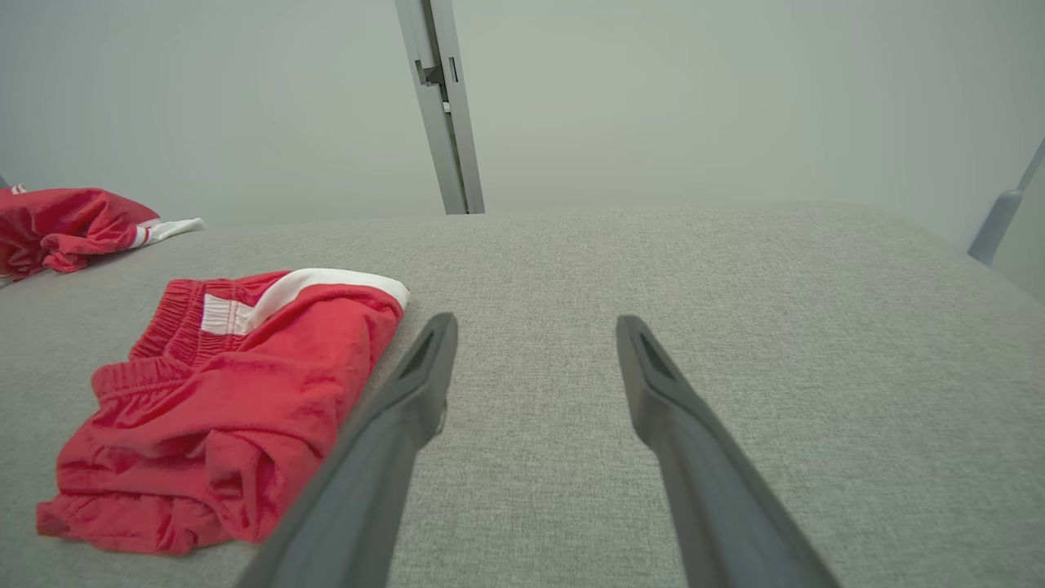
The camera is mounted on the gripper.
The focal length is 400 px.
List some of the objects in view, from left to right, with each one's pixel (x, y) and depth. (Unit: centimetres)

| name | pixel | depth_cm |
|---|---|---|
| red cloth garment | [234, 394] | 18.0 |
| grey metal post | [428, 28] | 61.3 |

